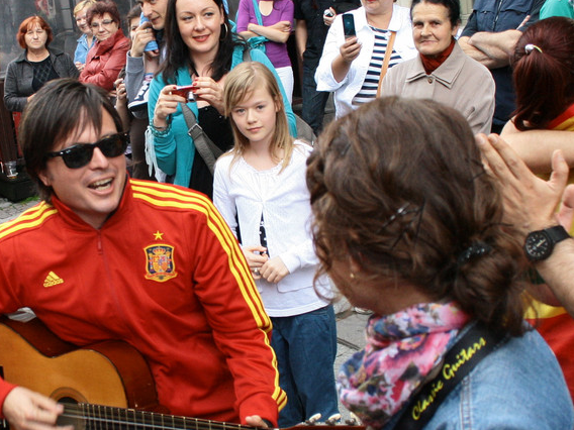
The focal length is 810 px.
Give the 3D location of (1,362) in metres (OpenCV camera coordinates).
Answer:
(-0.87, 0.45, 2.37)

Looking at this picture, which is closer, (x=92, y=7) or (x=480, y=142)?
(x=480, y=142)

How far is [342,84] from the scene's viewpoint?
4.94 m

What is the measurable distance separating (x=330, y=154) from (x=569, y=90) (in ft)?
5.04

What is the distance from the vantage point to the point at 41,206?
2.33m

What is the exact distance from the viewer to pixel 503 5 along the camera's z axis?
16.4 ft

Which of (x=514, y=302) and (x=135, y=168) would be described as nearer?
(x=514, y=302)

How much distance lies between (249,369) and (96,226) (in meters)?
0.59

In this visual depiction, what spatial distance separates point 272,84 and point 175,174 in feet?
2.92

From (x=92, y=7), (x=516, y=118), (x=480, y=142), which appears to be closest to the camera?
(x=480, y=142)

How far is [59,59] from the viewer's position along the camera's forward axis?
23.3ft

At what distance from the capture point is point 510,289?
1354 mm

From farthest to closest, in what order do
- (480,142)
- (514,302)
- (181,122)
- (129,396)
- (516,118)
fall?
1. (181,122)
2. (516,118)
3. (129,396)
4. (480,142)
5. (514,302)

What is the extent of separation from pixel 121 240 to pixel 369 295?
3.33ft

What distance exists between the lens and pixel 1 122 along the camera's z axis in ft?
28.5

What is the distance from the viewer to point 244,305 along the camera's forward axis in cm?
228

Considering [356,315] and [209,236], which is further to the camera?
[356,315]

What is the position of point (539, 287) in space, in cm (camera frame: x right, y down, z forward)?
(60, 17, 207)

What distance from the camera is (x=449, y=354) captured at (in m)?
1.33

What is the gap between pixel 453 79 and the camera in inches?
151

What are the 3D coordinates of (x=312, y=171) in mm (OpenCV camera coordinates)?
(44, -78, 1450)

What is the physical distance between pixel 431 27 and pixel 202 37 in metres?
1.07

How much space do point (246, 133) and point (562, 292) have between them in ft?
5.79
